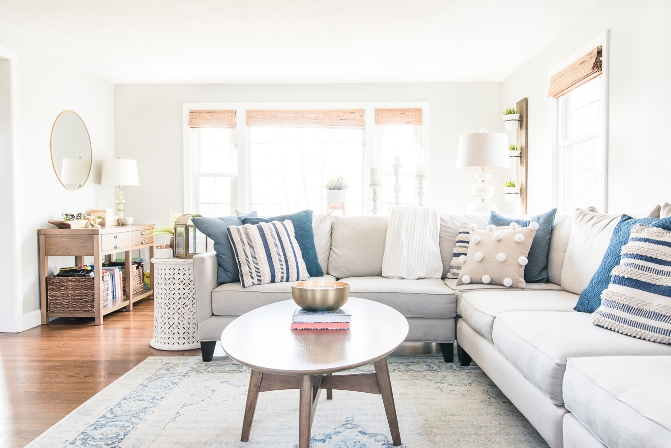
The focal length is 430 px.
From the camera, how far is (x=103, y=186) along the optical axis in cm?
477

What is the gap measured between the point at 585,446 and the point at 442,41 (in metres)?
3.49

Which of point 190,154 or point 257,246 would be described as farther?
point 190,154

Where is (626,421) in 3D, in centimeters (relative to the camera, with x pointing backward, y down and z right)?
(-102, 47, 70)

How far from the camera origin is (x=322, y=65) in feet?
14.7

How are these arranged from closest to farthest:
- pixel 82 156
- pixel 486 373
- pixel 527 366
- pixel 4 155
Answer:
1. pixel 527 366
2. pixel 486 373
3. pixel 4 155
4. pixel 82 156

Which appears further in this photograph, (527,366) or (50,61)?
(50,61)

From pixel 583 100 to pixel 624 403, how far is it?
125 inches

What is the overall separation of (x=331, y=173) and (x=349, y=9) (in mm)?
2286

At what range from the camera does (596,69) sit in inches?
122

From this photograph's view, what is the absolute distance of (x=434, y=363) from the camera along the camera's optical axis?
2523 millimetres

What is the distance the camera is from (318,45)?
3.91 metres

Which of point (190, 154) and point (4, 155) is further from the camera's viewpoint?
point (190, 154)

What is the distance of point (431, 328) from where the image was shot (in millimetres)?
2521

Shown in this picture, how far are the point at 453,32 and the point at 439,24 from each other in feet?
0.76

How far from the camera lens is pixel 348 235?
3127 millimetres

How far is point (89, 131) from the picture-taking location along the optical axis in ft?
14.9

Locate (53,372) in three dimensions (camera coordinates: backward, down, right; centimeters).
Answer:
(-244, 85, -162)

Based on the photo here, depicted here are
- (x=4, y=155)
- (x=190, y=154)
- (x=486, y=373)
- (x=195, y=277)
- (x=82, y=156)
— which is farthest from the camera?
(x=190, y=154)

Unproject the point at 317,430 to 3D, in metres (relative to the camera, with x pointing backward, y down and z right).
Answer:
(-1.72, 0.84, -0.07)

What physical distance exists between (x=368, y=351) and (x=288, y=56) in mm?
3569

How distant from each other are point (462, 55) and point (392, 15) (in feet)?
3.93

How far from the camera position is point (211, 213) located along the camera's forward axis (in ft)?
17.2
